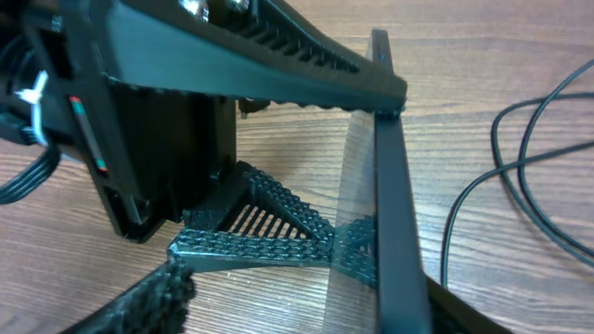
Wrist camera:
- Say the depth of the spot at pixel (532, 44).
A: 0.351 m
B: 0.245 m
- A
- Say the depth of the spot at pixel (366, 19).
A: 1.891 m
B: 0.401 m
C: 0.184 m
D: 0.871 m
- B
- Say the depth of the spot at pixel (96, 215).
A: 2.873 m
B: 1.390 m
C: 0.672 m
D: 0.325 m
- D
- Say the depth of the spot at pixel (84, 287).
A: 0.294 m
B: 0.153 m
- A
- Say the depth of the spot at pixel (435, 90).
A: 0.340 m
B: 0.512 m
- A
